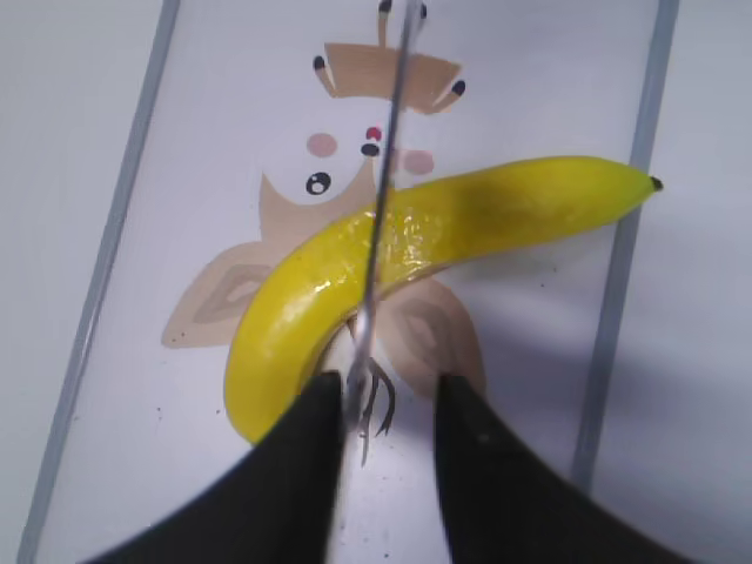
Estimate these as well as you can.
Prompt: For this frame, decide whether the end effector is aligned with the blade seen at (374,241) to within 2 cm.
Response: Yes.

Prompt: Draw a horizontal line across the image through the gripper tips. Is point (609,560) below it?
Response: Yes.

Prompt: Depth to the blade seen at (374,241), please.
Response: 21.1 cm.

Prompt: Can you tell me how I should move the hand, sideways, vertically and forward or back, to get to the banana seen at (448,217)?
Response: Right 2.2 cm / up 1.6 cm / forward 9.9 cm.

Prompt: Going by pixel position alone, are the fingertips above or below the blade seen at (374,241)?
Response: Below.

